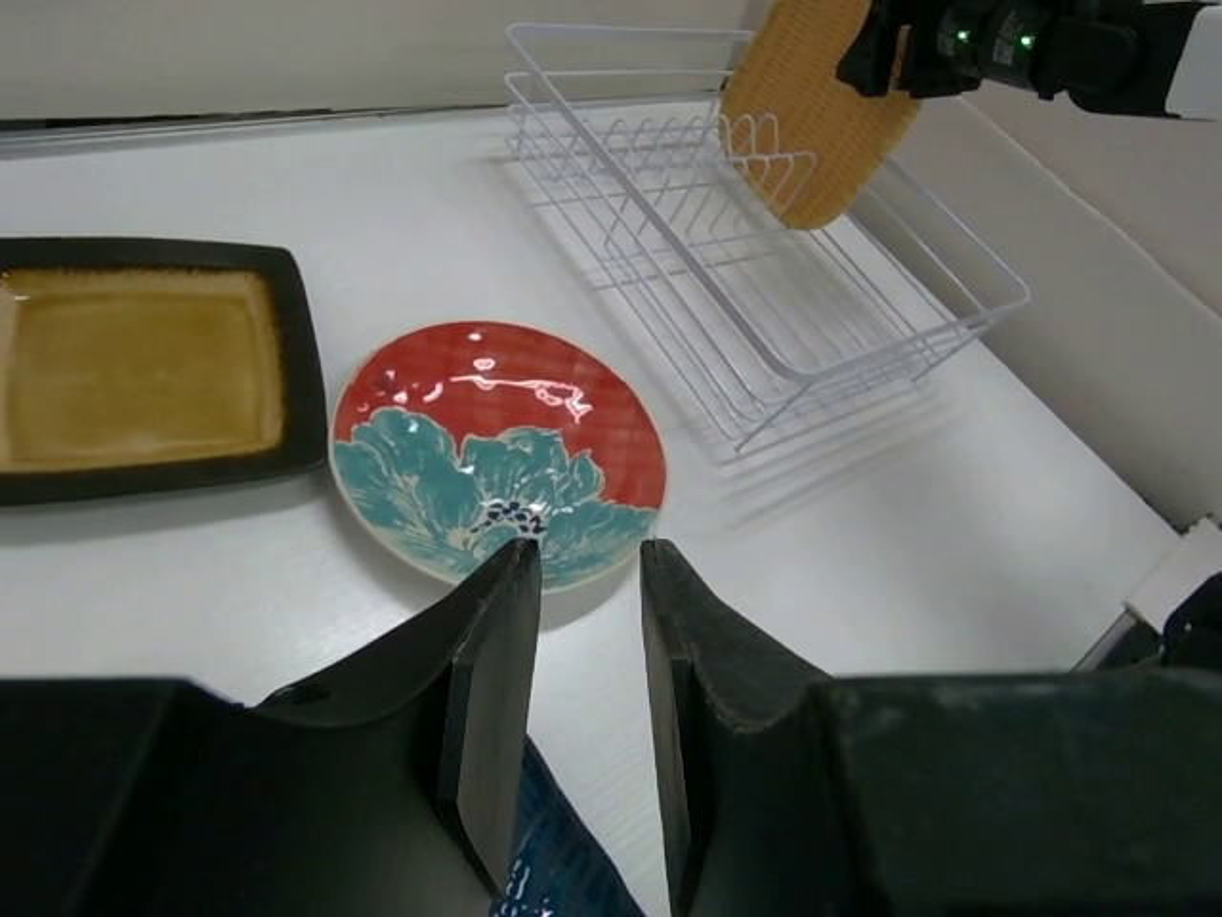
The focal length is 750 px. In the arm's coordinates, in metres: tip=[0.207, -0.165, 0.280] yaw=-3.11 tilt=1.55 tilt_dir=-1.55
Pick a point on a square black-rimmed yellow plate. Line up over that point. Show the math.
Square black-rimmed yellow plate: pixel (159, 358)
Where the gripper would land: (438, 835)
Gap right in the picture ≈ -0.205 m
Gap up in the picture ≈ 0.253 m
Picture right, in the arm's axes = (cos(yaw), sin(yaw)) = (cos(-3.11), sin(-3.11)) = (-1.000, -0.032)
Picture up, in the arm's axes = (-sin(yaw), cos(yaw)) = (0.032, -1.000)
Move = gap right × picture right + gap up × picture up = -0.205 × (-1.000, -0.032) + 0.253 × (0.032, -1.000) = (0.213, -0.246) m
Goal = tip + move = (0.207, -0.165) + (0.213, -0.246) = (0.420, -0.411) m
Length of the move = √(0.213² + (-0.246)²) = 0.325 m
Lined up before the move (within 0.02 m)? 0.325 ≥ 0.02, so no
